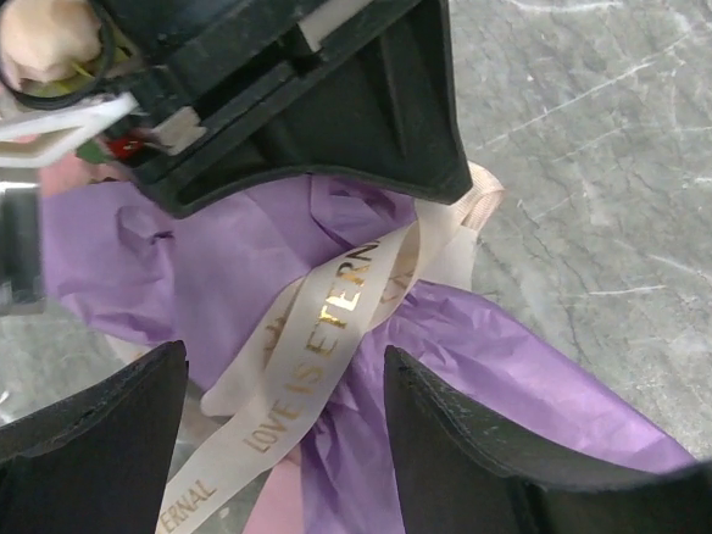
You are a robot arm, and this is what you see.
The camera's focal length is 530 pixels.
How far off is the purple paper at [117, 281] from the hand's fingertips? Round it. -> around 0.12 m
